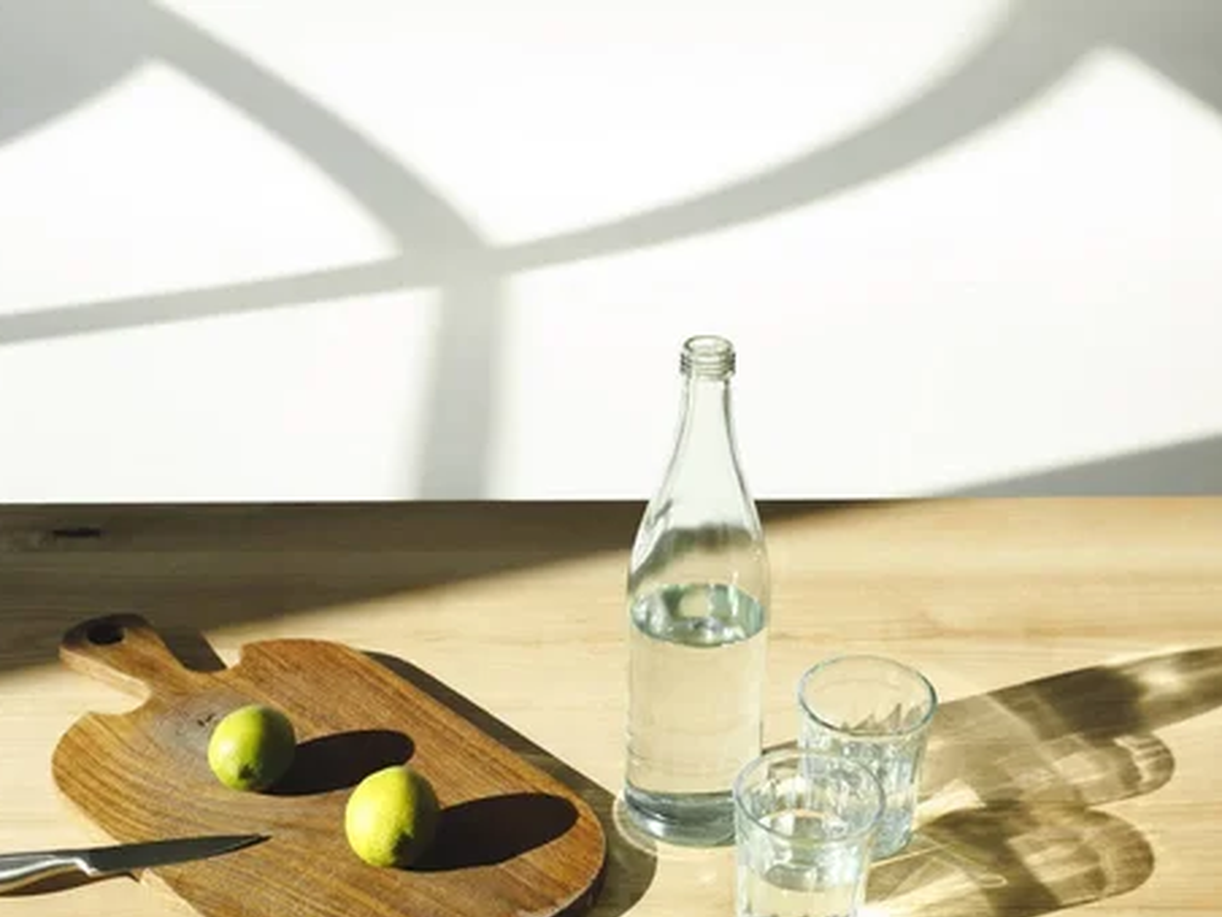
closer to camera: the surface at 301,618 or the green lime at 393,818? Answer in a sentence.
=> The green lime at 393,818 is nearer.
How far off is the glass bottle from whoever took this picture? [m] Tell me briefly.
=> About 1.72 m from the camera.
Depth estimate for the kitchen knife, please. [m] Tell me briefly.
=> Depth: 1.61 m.
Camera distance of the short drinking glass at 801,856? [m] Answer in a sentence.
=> The camera is 1.55 m from the short drinking glass at 801,856.
